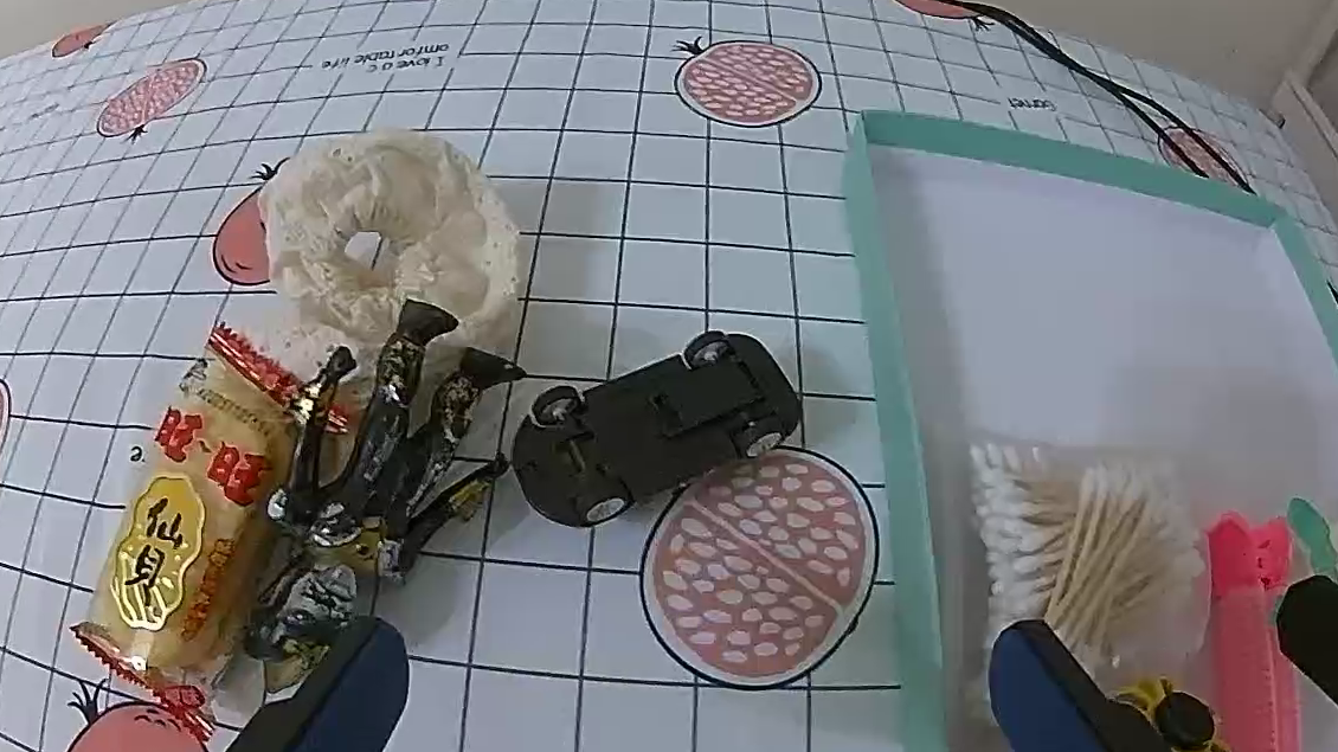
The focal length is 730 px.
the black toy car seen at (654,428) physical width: 33mm.
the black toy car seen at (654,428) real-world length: 74mm.
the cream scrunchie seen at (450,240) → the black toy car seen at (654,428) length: 91mm.
